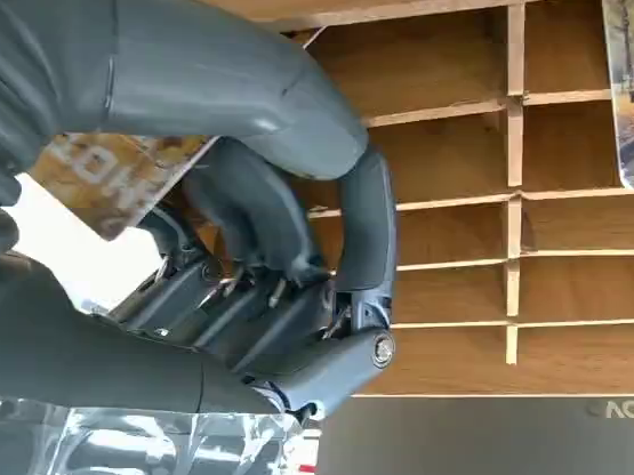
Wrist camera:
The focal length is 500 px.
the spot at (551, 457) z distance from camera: 247 mm
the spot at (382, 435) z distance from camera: 274 mm
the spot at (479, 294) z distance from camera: 169 mm
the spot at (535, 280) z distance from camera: 165 mm
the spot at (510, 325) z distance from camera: 162 mm
